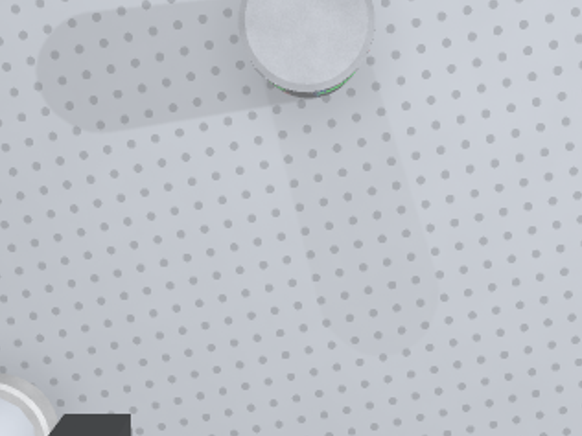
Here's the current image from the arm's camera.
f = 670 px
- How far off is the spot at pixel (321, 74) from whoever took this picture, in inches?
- I'd say 14.4 in.
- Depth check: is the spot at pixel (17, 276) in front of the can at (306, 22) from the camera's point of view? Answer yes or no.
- no
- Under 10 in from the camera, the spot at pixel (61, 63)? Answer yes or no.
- no
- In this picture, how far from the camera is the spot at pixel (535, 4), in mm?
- Looks like 460 mm.
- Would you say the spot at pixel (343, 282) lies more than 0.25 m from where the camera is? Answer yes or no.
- yes
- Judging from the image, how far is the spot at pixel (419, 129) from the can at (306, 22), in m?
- They're about 0.147 m apart.
